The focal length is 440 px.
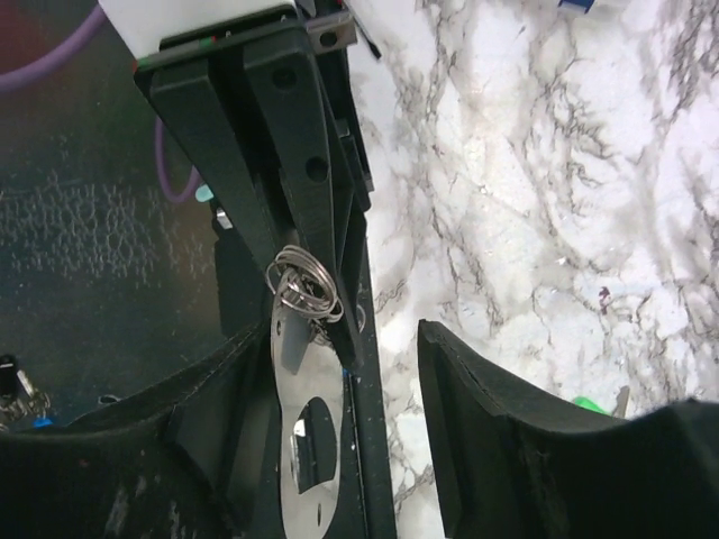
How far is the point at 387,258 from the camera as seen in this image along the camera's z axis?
0.423 meters

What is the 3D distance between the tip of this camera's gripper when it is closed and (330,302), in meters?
0.023

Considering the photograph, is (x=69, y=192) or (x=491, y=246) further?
(x=69, y=192)

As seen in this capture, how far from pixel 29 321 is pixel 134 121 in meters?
0.249

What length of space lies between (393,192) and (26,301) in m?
0.421

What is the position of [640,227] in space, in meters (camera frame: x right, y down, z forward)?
(0.248, -0.040, 0.388)

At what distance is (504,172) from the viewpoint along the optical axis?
0.408 metres

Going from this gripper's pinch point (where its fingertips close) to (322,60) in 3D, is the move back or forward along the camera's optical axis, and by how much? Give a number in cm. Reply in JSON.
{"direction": "forward", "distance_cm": 2.2}

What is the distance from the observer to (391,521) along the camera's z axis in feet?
1.369

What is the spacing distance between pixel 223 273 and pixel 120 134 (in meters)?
0.193

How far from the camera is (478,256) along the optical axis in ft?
1.344

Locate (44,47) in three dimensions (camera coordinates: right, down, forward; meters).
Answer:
(-0.357, -0.252, 0.488)

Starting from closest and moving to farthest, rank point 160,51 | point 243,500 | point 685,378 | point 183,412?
point 183,412 < point 243,500 < point 160,51 < point 685,378

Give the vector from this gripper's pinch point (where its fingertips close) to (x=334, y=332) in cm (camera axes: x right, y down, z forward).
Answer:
(-0.6, 0.5, 2.9)

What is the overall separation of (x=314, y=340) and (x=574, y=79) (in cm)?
36.9

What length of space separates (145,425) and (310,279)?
0.344 feet

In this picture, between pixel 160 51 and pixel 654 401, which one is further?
pixel 654 401

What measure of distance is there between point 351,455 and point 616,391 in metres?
0.250

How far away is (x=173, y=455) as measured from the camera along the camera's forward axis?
0.227ft

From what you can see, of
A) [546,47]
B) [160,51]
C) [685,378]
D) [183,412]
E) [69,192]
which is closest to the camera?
[183,412]

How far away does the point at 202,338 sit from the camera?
44.9cm

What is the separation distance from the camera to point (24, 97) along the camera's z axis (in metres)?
0.490

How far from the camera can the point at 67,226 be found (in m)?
0.477

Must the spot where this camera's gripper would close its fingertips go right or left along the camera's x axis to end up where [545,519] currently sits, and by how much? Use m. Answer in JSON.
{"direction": "right", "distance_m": 0.028}

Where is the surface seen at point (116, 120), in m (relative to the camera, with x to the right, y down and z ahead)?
(-0.266, -0.164, 0.471)

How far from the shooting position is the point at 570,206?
0.398 meters
